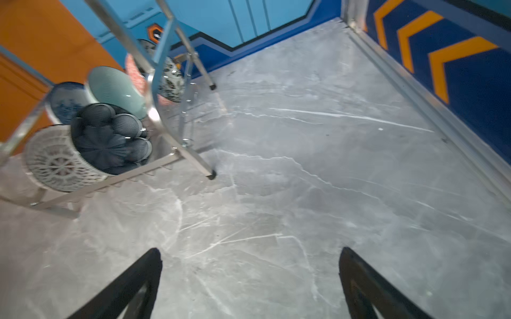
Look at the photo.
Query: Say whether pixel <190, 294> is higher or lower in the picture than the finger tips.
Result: lower
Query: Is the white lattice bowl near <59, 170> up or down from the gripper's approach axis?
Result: down
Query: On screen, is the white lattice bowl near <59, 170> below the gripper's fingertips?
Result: no
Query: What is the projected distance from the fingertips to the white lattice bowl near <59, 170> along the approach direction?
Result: approximately 7in
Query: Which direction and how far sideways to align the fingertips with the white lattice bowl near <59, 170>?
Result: 12in to the left
